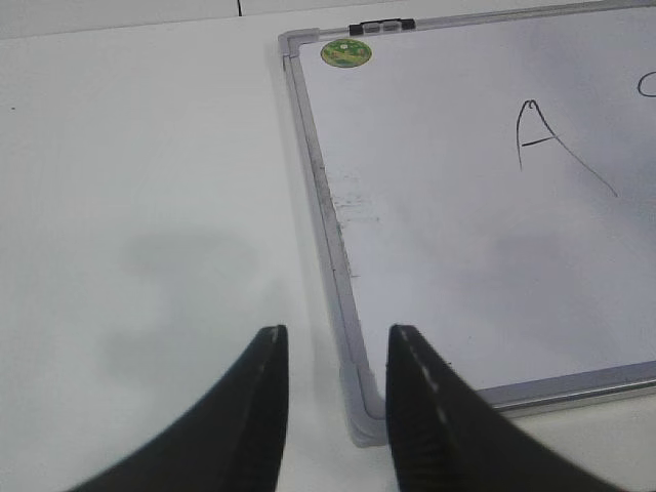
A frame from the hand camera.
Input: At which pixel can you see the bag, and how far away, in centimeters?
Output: I can't spot any bag.
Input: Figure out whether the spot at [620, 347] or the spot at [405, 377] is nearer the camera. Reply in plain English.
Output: Of the spot at [405, 377] and the spot at [620, 347], the camera is closer to the spot at [405, 377].
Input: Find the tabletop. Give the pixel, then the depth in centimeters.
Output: [134, 205], 41.7 cm
